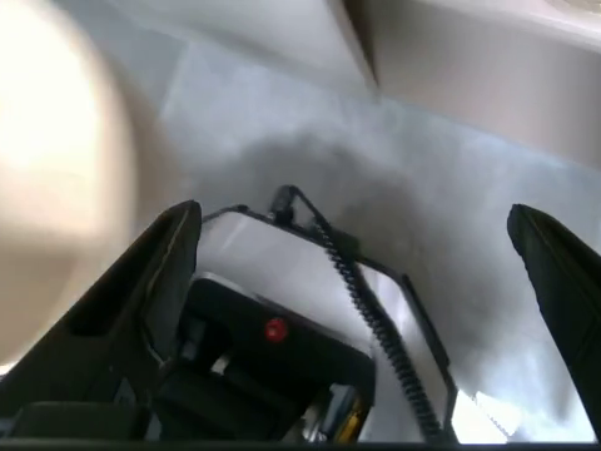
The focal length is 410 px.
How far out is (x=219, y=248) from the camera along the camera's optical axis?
545 millimetres

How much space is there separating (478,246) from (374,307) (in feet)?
0.98

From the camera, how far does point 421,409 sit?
46.4 centimetres

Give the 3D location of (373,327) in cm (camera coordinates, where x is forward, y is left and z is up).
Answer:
(47.0, -8.5, -11.8)

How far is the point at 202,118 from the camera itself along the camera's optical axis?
82.1 centimetres

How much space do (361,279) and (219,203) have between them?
0.42 meters

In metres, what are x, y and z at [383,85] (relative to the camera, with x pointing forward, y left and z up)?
(0.590, -0.122, 0.204)

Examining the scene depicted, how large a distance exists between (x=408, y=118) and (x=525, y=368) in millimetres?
462

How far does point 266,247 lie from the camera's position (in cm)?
52.5

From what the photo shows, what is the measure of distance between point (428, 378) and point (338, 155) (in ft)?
1.38

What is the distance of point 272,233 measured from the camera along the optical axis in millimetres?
524

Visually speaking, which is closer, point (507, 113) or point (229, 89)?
point (507, 113)

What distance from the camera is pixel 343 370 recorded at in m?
0.50

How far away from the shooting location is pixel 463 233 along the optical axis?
679mm

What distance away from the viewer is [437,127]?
69.4cm

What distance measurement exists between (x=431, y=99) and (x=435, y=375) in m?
0.37

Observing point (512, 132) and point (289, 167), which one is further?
point (289, 167)

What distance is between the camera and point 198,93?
32.35 inches

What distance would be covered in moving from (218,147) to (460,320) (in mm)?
548

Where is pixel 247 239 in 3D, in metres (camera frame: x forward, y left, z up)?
(0.534, 0.067, -0.018)
